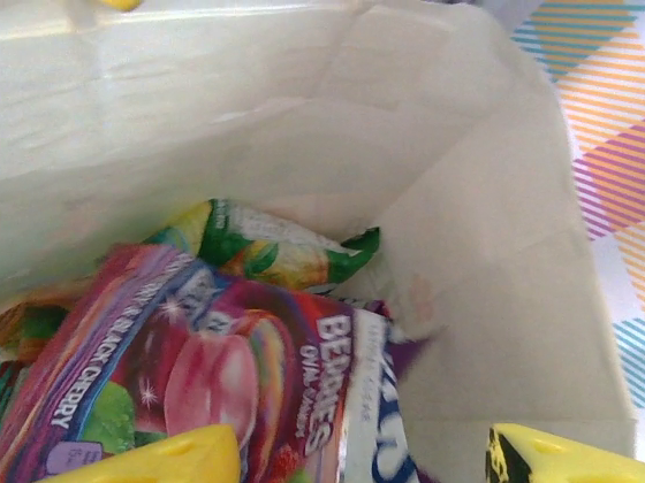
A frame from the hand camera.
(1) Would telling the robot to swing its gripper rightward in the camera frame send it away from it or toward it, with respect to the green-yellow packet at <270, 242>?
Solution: away from it
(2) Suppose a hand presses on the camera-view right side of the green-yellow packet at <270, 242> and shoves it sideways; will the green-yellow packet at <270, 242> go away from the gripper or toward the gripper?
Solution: away from the gripper
